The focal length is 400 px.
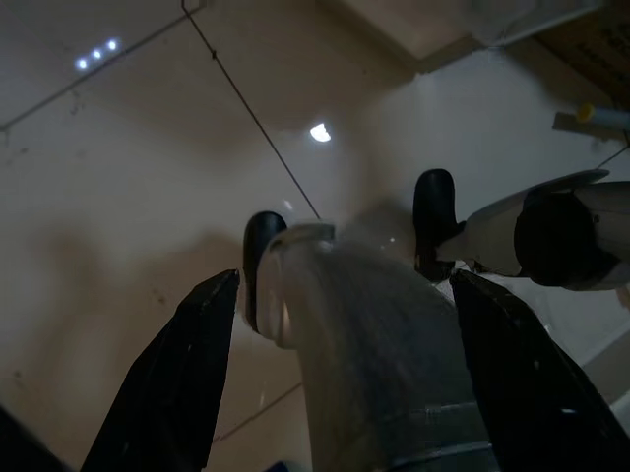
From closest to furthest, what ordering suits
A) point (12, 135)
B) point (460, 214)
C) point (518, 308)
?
point (518, 308) → point (12, 135) → point (460, 214)

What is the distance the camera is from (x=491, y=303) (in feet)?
0.297

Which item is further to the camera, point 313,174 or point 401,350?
point 313,174

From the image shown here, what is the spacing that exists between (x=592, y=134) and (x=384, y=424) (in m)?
0.767

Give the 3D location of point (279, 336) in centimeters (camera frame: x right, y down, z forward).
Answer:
(-3.0, 8.4, 33.0)

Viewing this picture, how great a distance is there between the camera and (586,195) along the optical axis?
31.0 cm

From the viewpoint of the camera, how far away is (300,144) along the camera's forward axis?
1.950 feet

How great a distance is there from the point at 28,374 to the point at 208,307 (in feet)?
2.091

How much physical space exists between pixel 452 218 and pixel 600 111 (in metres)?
0.291

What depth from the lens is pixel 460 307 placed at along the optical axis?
0.107 meters

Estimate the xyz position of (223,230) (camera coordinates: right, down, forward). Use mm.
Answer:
(-137, -10, 593)

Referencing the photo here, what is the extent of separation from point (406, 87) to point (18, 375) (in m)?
0.710

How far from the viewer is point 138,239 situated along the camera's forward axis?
0.572 metres

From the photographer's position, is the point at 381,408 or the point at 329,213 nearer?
the point at 381,408

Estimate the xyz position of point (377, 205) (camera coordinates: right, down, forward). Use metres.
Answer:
(0.099, -0.051, 0.627)

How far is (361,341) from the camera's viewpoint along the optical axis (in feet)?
0.431

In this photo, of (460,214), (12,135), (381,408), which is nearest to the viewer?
(381,408)

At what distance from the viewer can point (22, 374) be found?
1.836ft

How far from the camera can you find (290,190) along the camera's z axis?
0.602 metres

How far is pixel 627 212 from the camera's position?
27.7 cm

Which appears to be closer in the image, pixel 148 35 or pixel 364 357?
pixel 364 357

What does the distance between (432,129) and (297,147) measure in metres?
0.217

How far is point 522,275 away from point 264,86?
425 millimetres
